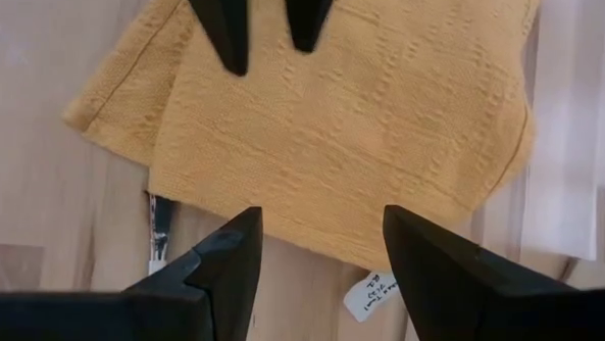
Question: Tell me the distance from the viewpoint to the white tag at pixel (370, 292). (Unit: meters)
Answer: around 0.245 m

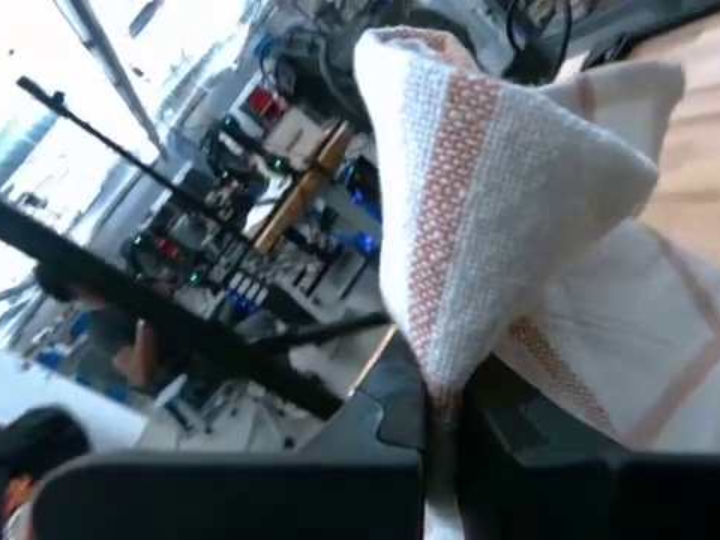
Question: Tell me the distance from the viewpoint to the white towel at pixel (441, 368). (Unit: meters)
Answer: around 0.085 m

